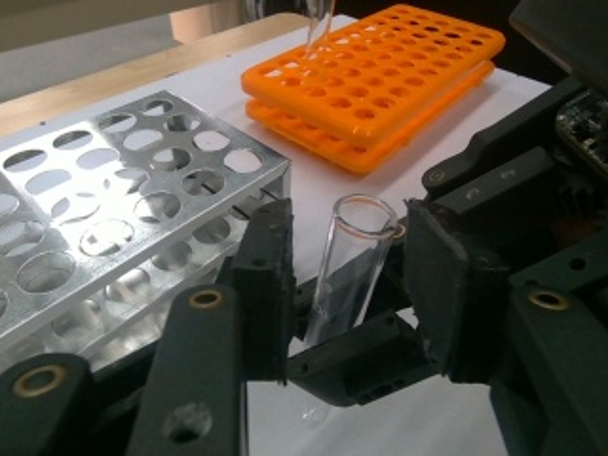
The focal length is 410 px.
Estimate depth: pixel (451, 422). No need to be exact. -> about 18 centimeters
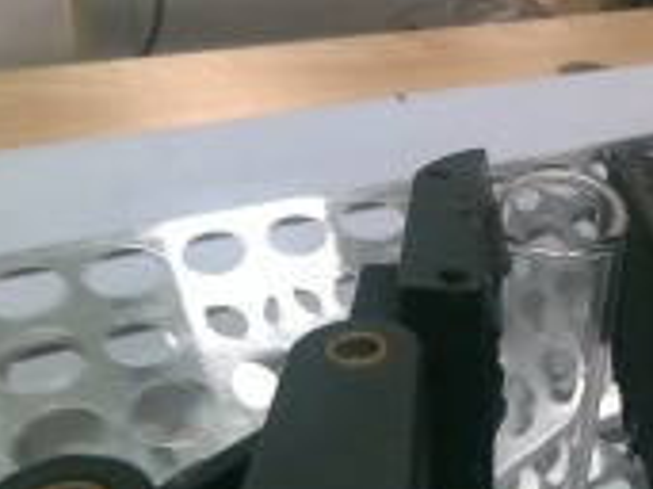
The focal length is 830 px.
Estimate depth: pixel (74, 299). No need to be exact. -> about 22 centimeters
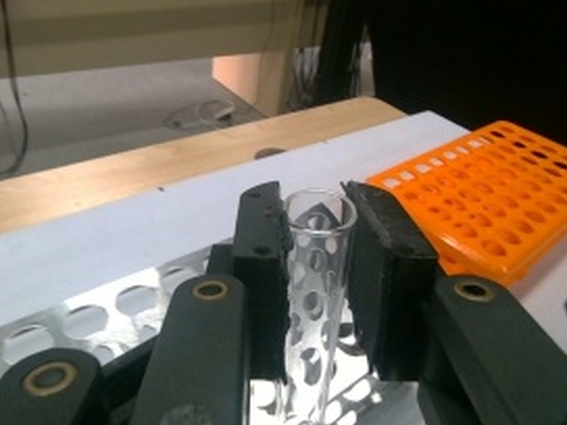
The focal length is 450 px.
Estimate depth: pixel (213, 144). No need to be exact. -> about 51 centimeters
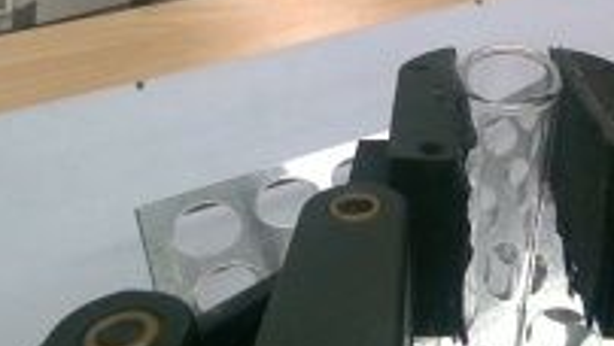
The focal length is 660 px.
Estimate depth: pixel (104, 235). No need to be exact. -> about 29 centimeters
